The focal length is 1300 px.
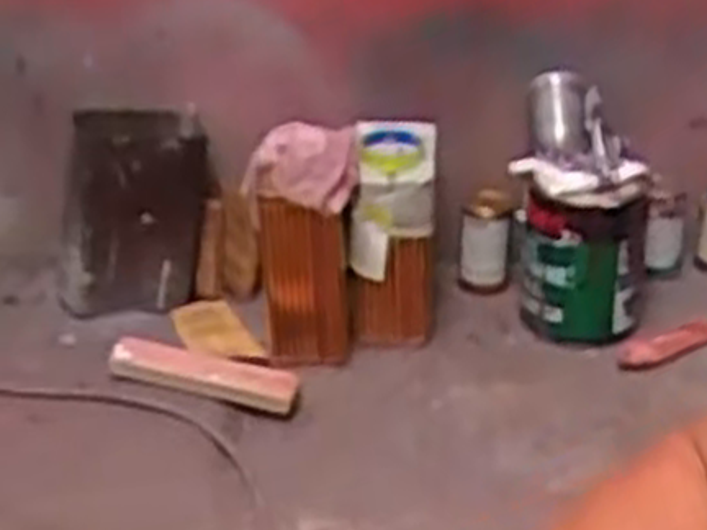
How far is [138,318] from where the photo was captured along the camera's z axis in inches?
65.81

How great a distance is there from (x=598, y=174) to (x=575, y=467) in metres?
0.390

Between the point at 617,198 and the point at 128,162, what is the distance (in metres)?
0.602

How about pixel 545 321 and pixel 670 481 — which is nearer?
pixel 670 481

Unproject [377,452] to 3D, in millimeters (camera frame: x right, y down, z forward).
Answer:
(27, 214, 1471)

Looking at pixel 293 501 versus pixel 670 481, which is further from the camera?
pixel 293 501

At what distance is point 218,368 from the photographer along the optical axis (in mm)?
1558

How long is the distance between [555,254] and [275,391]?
38.6cm

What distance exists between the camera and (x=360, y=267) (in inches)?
62.83

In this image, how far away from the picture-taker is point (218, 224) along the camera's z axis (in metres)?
1.740

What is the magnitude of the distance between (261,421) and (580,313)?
0.426 metres

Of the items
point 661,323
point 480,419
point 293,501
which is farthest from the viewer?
point 661,323

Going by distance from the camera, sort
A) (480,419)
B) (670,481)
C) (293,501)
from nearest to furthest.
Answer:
1. (670,481)
2. (293,501)
3. (480,419)

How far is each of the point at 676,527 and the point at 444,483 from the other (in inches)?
39.48

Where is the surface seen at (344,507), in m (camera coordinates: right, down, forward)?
(-0.010, 0.259, 1.370)

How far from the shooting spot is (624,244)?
1.606 meters

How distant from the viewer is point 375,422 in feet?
5.026

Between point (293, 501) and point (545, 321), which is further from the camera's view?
point (545, 321)

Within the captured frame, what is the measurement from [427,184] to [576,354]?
0.944 ft

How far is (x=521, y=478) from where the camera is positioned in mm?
1391

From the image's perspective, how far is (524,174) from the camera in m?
1.681

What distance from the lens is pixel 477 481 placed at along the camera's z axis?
4.599ft

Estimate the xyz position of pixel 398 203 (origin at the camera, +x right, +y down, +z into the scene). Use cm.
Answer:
(5.3, -7.1, 154.2)
